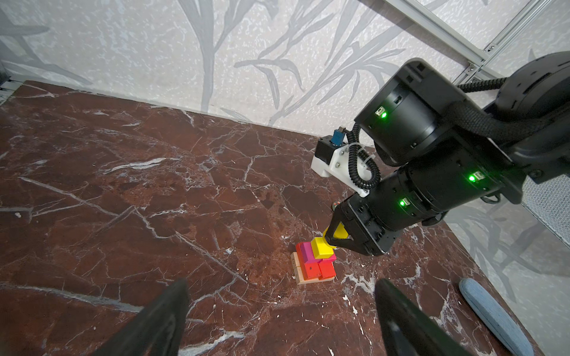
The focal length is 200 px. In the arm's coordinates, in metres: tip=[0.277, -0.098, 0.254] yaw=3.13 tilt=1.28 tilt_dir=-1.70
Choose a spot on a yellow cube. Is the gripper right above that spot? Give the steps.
Yellow cube: pixel (323, 251)
Going straight down, the gripper lands: below the picture
Error right in the picture ≈ 0.149 m
Error up in the picture ≈ 0.129 m
Picture right, in the arm's axes = (cos(yaw), sin(yaw)) = (cos(3.13), sin(3.13)) = (-1.000, 0.012)
Picture up, in the arm's axes = (-sin(yaw), cos(yaw)) = (-0.012, -1.000)
Move = error right × picture right + error up × picture up = 0.149 × (-1.000, 0.012) + 0.129 × (-0.012, -1.000) = (-0.151, -0.127) m
New position = tip + move = (0.277, -0.098) + (-0.151, -0.127) = (0.126, -0.225) m
Length of the move = √((-0.151)² + (-0.127)²) = 0.197 m
Lined up (within 0.02 m)? 0.197 ≥ 0.02, so no
